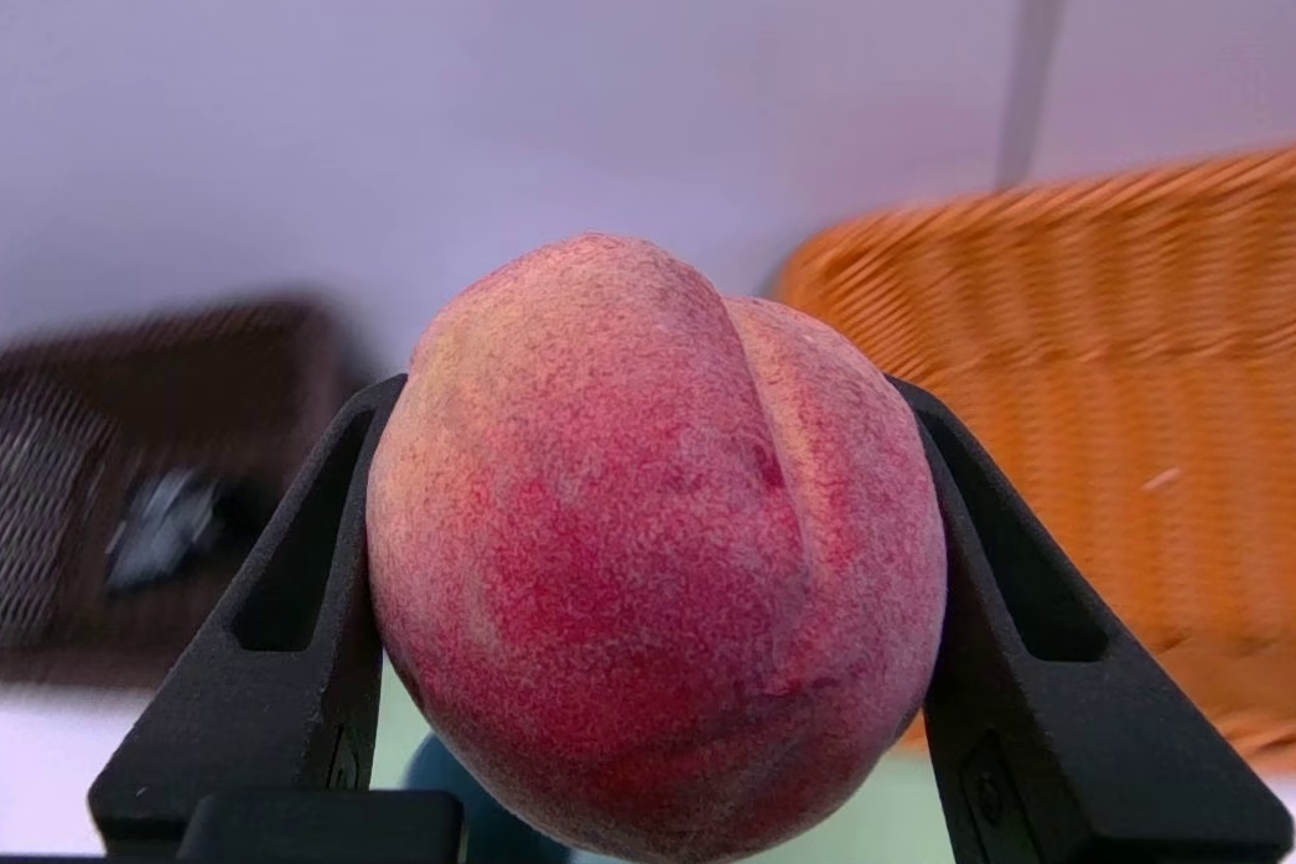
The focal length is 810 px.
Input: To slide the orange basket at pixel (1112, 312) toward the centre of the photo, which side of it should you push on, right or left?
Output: Right
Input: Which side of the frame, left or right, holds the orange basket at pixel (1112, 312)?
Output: Right
